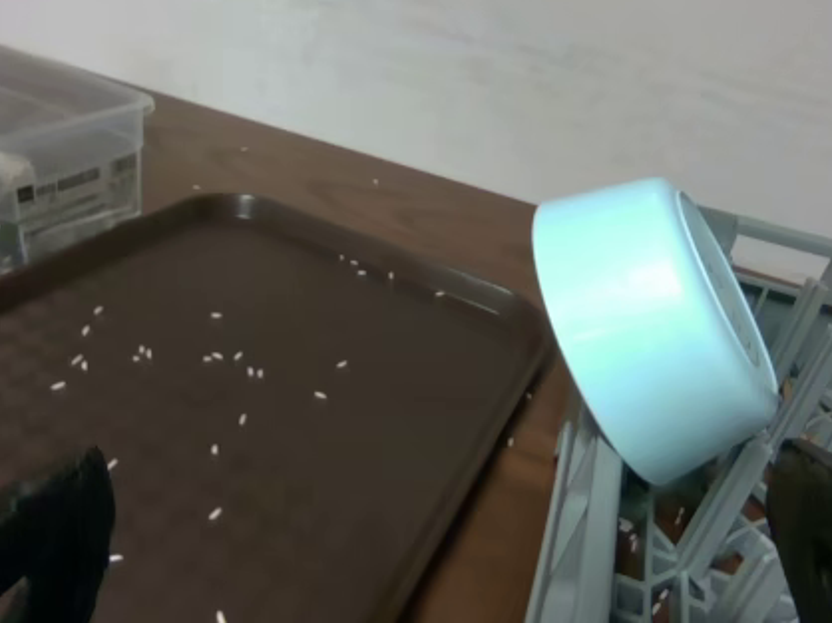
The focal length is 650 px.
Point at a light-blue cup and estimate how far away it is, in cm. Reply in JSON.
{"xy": [659, 343], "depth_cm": 19.9}
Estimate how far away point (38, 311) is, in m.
0.377
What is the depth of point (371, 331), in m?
0.411
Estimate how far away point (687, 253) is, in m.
0.206
